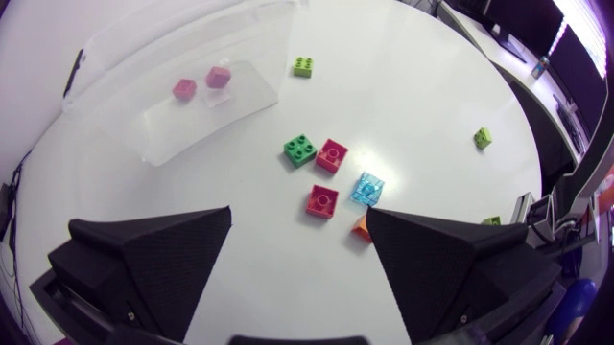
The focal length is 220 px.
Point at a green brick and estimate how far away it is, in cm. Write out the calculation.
Location: (299, 149)
Endpoints: (293, 139), (306, 161)
Apparent span = √((306 - 293)² + (161 - 139)²) = 26 px
Real span ≈ 3.4 cm
Distance from the camera = focal length × real span / apparent span = 220 × 3.4 / 26 = 28.8 cm
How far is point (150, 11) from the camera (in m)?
0.211
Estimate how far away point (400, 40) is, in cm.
46.5
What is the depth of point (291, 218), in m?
0.256
